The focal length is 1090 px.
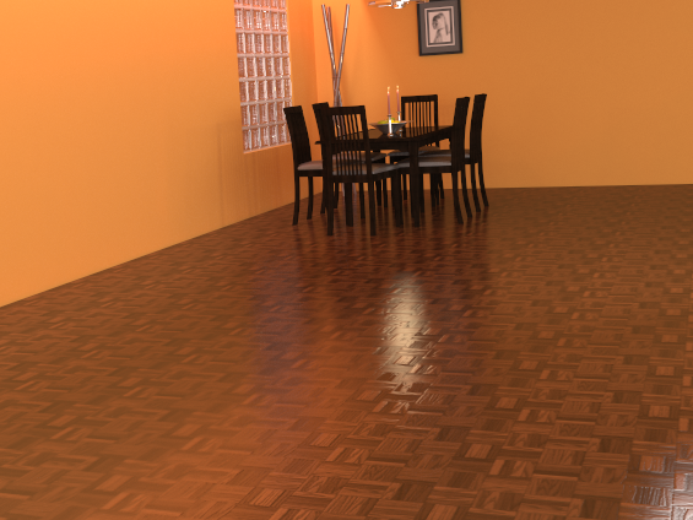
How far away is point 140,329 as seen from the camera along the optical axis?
4454mm

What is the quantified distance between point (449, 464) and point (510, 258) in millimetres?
2996

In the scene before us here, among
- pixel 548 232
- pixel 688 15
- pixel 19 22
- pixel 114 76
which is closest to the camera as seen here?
pixel 19 22

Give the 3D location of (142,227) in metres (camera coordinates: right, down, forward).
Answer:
(-1.21, -0.19, 6.38)

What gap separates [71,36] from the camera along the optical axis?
5609 mm

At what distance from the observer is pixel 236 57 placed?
7653 millimetres

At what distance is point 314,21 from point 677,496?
7.19 metres

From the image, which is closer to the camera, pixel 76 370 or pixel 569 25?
pixel 76 370

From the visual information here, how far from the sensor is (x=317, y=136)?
9289 mm

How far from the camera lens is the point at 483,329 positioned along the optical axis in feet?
13.7

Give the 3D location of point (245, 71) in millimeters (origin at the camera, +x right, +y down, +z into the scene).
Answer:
(-733, -1376, 7855)

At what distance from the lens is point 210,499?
2.62 m

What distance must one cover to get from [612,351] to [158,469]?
1.70 meters

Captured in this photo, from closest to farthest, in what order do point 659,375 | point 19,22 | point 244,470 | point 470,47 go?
point 244,470 → point 659,375 → point 19,22 → point 470,47

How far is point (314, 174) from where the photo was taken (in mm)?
7271

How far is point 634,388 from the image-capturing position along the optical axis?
11.1 feet

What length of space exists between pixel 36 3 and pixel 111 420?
2.82 metres

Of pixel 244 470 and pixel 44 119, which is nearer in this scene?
pixel 244 470

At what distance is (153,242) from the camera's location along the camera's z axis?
651cm

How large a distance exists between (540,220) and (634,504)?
4597 mm

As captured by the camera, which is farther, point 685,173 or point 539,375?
point 685,173

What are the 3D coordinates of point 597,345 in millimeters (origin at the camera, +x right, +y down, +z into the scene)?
(866, 291, 3886)

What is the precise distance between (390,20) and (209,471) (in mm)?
6719
